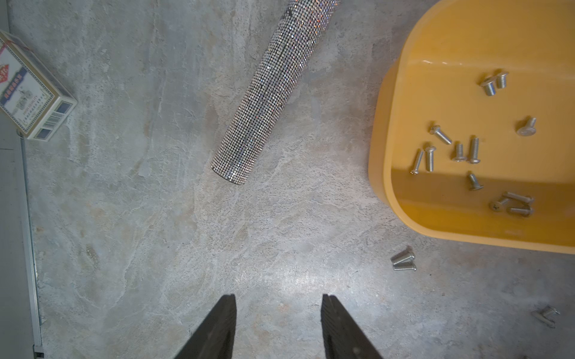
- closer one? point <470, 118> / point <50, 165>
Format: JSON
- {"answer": "point <470, 118>"}
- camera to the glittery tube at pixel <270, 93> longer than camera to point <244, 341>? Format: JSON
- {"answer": false}
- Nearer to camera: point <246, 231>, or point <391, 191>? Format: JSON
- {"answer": "point <391, 191>"}
